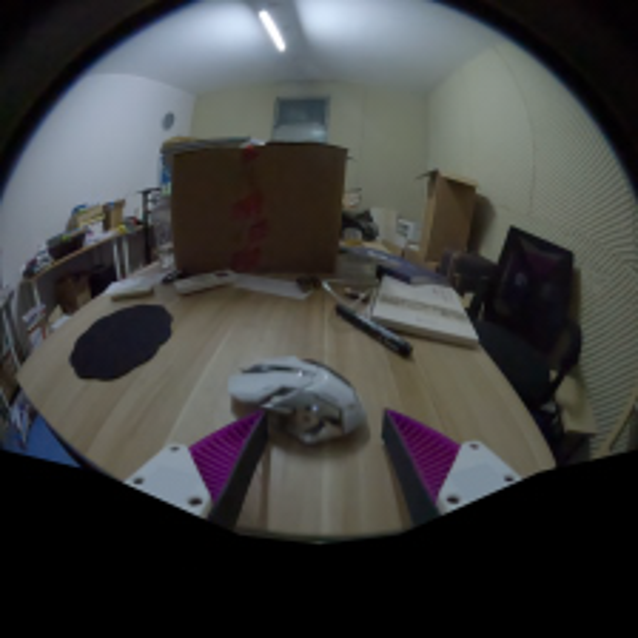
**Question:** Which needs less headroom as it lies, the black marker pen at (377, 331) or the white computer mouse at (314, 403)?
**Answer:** the black marker pen

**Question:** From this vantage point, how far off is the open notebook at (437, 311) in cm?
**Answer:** about 39.4 cm

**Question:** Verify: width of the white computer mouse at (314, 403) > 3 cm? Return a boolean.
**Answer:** true

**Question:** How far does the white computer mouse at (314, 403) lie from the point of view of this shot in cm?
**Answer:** about 18.3 cm

